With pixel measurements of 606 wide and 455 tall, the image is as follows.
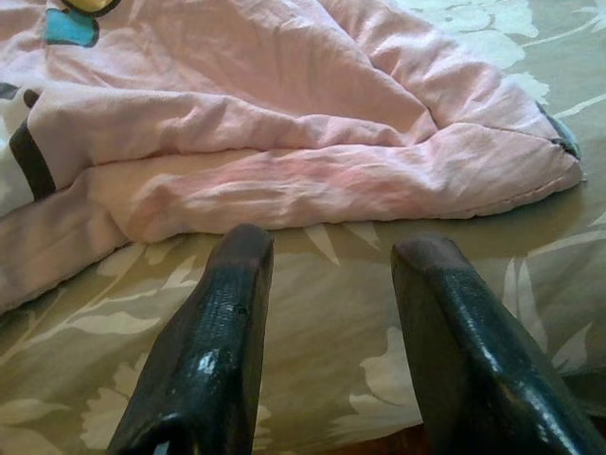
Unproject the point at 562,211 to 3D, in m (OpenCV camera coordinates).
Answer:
(0.125, -0.008, 0.180)

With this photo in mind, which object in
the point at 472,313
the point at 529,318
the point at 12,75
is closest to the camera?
the point at 472,313

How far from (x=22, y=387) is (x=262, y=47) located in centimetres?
22.4

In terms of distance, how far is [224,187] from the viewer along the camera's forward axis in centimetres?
18.8

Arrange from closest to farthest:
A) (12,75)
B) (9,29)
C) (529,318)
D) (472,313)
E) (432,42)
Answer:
(472,313) → (529,318) → (432,42) → (12,75) → (9,29)

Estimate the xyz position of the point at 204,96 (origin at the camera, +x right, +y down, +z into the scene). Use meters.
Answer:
(-0.051, -0.068, 0.195)

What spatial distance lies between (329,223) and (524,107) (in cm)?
10.8

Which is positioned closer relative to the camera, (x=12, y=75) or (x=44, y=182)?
(x=44, y=182)

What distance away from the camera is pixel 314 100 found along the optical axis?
20.4 cm

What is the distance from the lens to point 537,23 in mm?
232

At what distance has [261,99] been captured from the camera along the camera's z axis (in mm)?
209

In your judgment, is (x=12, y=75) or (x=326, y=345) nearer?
(x=326, y=345)

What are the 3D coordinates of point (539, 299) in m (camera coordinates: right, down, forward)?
(0.113, 0.034, 0.179)

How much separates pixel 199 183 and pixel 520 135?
15.5 cm

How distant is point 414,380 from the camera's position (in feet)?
0.294

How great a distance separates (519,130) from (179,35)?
19.7cm

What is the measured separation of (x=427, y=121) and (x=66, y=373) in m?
0.227

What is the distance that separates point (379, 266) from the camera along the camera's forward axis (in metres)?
0.186

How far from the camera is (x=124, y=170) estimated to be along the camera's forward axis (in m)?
0.195

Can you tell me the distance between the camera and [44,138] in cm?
18.1

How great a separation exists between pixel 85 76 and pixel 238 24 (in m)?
0.097

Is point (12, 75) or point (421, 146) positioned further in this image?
point (12, 75)

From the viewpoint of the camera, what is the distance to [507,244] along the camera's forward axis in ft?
0.591
